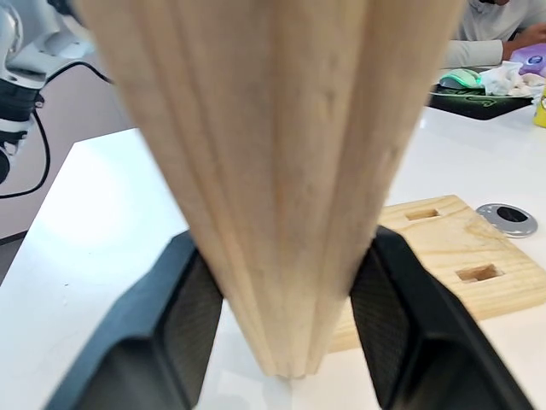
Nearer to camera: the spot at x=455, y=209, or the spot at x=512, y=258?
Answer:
spot at x=512, y=258
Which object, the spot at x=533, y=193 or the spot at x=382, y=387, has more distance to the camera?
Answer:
spot at x=533, y=193
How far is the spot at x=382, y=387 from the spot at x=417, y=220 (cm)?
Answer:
24.4
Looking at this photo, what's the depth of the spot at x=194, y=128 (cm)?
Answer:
5.0
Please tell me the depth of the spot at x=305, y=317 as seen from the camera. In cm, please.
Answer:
8.9
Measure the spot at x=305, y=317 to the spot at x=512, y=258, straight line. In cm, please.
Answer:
24.0
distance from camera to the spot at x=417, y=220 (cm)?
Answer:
27.5
